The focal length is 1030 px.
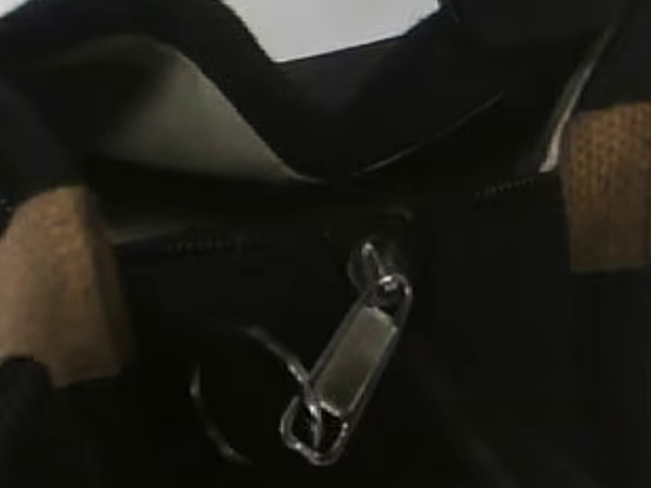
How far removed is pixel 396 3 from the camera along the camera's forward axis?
0.371 metres

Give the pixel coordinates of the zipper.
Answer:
(347, 366)

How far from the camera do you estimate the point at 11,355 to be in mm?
115

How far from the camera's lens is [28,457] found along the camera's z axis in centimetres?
10.0

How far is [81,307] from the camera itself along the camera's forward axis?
119 millimetres

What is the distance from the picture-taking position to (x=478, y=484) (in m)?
0.092

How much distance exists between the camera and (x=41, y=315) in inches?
4.61

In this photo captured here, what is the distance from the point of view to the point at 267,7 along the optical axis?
0.361 metres
